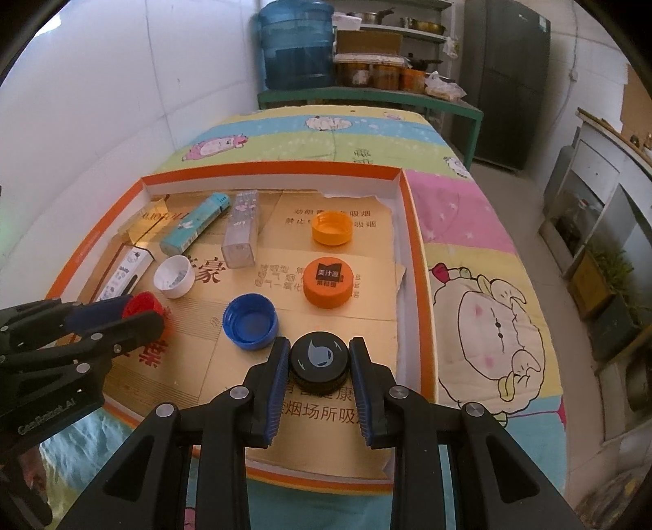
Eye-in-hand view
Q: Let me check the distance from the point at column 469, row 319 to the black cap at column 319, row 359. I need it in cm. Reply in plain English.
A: Estimated: 10.2 centimeters.
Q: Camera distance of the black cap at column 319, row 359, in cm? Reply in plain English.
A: 11.4 centimeters, roughly.
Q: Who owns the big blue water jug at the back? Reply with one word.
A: Unknown
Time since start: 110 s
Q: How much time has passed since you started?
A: 110 seconds
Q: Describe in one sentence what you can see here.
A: Two black robot grippers reach over an orange-rimmed white tray lined with cardboard, holding several coloured caps and small boxes, on a colourful cartoon-print cloth in a tiled room.
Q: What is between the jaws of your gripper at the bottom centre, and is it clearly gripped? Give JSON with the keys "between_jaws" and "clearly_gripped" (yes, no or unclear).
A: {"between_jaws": "black cap with a pale logo", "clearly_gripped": "unclear"}
